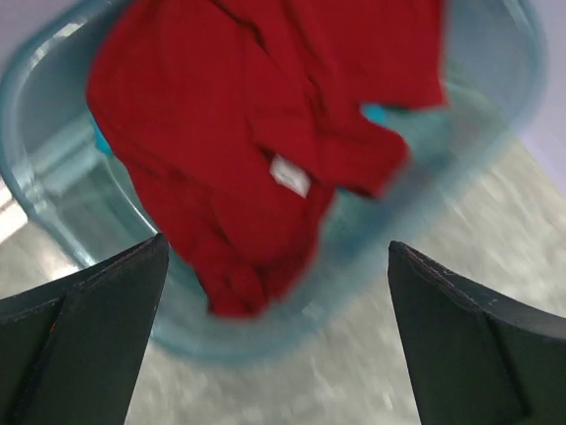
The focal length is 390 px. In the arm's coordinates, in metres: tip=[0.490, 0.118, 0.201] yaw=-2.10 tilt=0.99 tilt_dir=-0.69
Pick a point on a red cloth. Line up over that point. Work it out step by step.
Red cloth: pixel (232, 67)
Where the gripper would land: (242, 242)
Offset right in the image ≈ -0.013 m
Offset up in the image ≈ 0.109 m
Image right, in the arm's axes = (cos(yaw), sin(yaw)) = (cos(-2.10), sin(-2.10)) = (-0.505, -0.863)
Image up, in the arm's axes = (-sin(yaw), cos(yaw)) = (0.863, -0.505)
Move = offset right · image right + offset up · image up = -0.013 · (-0.505, -0.863) + 0.109 · (0.863, -0.505) = (0.101, -0.044) m
New position = tip + move = (0.490, 0.118) + (0.101, -0.044) = (0.591, 0.074) m
Length of the move = √(0.101² + (-0.044)²) = 0.110 m
Lined up to begin with (within 0.02 m)? 0.110 ≥ 0.02, so no
